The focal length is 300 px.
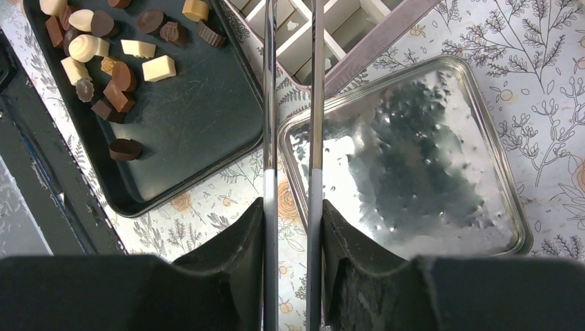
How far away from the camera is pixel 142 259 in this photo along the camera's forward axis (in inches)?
1.33

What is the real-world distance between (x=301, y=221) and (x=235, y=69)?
18.0 cm

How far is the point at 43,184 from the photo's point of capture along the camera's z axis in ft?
1.40

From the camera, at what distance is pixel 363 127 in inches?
11.28

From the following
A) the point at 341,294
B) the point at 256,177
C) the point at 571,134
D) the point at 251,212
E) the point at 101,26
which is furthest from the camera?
the point at 101,26

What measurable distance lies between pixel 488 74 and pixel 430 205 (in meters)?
0.12

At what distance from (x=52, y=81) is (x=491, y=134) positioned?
1.773 feet

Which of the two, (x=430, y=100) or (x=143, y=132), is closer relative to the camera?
(x=430, y=100)

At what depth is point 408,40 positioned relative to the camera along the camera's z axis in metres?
0.27

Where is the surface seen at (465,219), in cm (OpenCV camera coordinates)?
(15.3, 4.6, 26.6)

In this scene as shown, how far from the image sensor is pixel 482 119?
256 mm

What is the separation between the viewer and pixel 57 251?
430 millimetres

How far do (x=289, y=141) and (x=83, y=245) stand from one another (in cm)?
33.8

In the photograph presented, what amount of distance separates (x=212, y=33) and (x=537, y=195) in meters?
0.34

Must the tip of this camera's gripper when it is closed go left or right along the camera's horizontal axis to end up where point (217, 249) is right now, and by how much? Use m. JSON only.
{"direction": "left", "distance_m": 0.020}

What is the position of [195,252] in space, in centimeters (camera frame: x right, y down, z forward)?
(-2.7, 2.3, 8.1)

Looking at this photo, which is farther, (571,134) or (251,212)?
(571,134)

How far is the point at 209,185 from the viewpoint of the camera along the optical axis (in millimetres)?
347

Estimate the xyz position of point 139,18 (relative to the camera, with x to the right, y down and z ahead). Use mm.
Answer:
(-179, -172, 338)

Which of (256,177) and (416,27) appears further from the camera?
(256,177)

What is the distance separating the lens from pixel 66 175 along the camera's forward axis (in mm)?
418

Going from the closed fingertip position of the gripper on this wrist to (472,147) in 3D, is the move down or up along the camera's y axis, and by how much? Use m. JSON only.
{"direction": "up", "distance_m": 0.037}

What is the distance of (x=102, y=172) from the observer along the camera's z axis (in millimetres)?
369

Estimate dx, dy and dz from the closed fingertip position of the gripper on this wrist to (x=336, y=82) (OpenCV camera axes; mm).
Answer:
(39, -98, 124)

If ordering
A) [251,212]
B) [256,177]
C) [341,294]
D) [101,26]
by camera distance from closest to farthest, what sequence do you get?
1. [341,294]
2. [251,212]
3. [256,177]
4. [101,26]

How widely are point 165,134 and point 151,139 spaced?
22 millimetres

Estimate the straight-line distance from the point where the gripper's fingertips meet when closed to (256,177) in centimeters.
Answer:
18.4
